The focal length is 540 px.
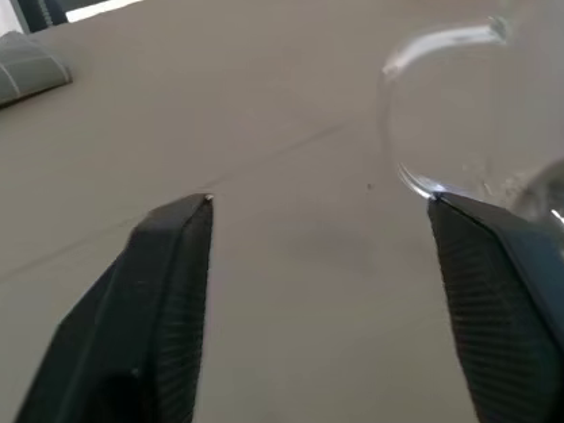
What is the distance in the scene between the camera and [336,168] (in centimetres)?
26.1

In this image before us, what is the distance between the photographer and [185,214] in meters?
0.085

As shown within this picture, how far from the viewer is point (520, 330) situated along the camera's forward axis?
0.220ft

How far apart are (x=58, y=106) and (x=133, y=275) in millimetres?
348

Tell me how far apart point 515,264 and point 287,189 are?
18.7cm

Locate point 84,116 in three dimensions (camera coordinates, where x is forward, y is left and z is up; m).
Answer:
(0.357, 0.134, 0.064)

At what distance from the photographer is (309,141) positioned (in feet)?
0.937

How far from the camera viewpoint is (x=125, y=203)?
0.874 ft

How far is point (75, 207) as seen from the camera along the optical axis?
0.885 ft

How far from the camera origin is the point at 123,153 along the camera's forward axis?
12.12 inches

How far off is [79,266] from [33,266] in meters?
0.023

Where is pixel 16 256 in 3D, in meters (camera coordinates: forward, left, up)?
(0.246, 0.123, -0.021)

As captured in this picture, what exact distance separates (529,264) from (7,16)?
0.781m

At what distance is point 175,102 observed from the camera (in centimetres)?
35.2

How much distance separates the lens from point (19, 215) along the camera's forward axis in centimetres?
27.2

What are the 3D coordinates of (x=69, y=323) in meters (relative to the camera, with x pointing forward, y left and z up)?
(0.068, 0.027, -0.014)

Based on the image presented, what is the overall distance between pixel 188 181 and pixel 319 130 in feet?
0.253

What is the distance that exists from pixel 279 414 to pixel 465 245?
6.4 cm
